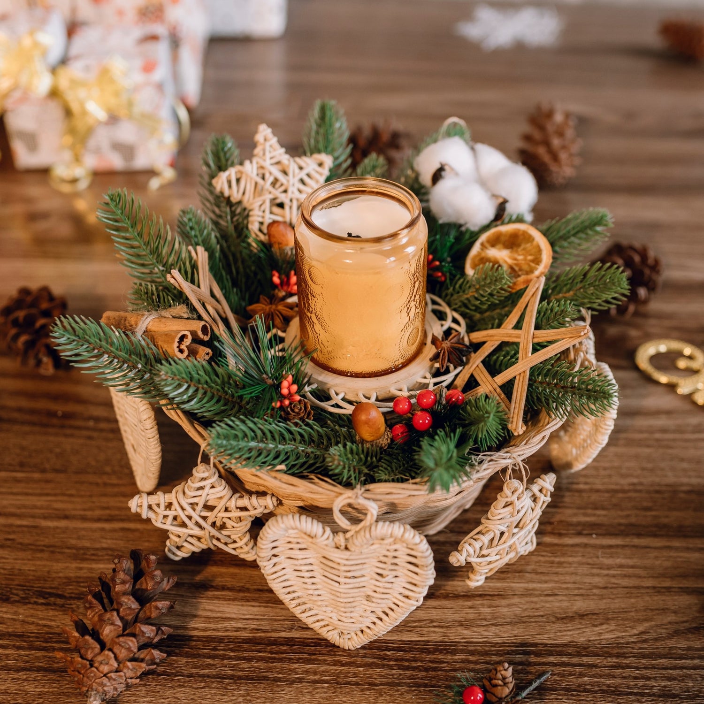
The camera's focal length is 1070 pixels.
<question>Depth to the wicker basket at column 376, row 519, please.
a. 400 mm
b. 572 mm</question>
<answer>b</answer>
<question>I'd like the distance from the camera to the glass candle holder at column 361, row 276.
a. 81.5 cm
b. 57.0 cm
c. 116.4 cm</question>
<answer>b</answer>
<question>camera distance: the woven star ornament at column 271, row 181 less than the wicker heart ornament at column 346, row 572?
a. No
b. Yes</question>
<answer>a</answer>
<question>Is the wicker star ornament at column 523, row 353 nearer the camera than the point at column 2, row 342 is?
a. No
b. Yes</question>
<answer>b</answer>
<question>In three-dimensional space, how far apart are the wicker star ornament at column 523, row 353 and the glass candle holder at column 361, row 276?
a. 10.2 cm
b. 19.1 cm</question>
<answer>a</answer>
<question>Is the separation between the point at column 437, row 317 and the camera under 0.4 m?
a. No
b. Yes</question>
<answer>a</answer>
